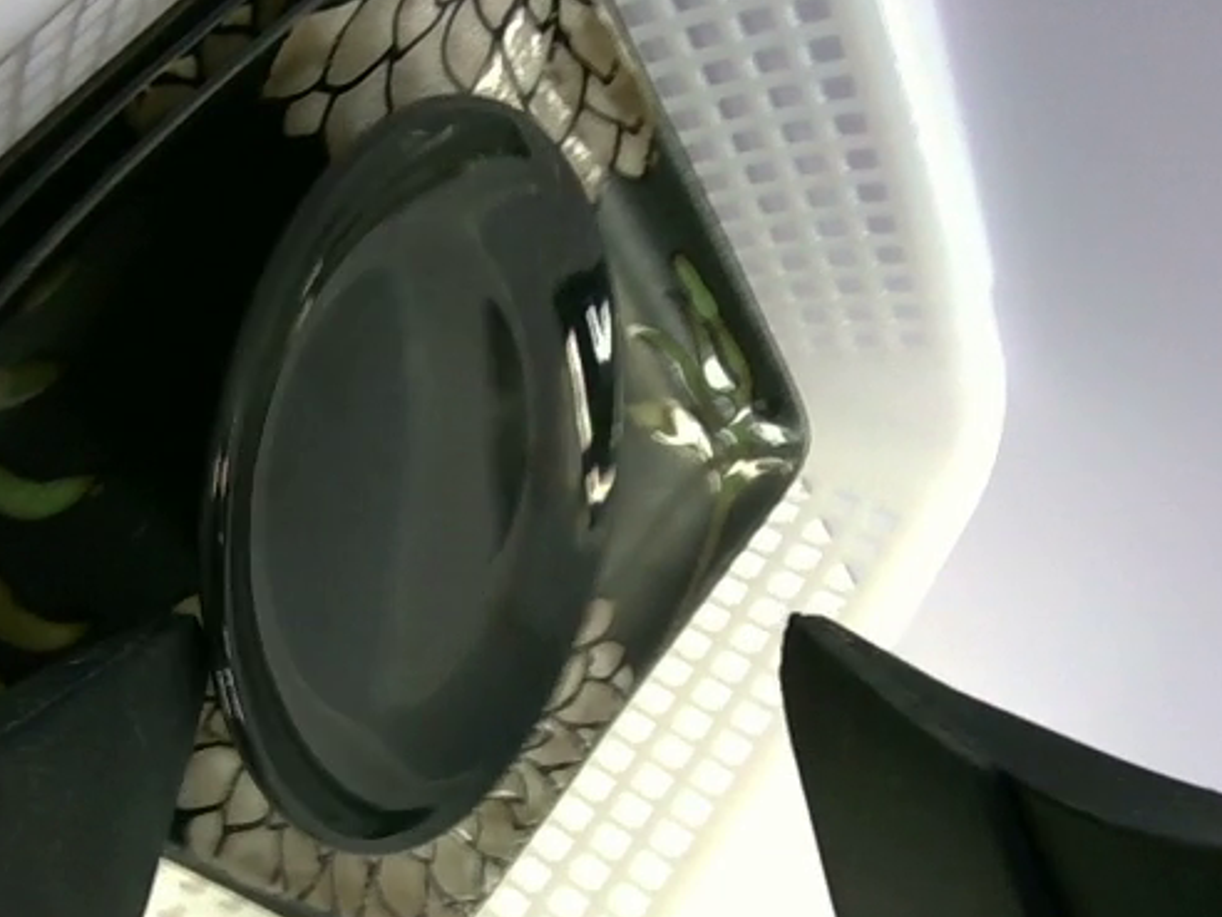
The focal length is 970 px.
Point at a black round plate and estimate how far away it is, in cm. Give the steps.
Pixel: (423, 463)
Edge pixels: (369, 852), (453, 94)
Apparent span = √((453 − 369)² + (852 − 94)²) = 763 px
Actual span ≈ 15.3 cm
Distance = focal length × actual span ÷ apparent span = 970 × 15.3 ÷ 763 = 19.5 cm
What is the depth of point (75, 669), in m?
0.116
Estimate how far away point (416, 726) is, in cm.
21.4
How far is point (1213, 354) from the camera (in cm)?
24.0
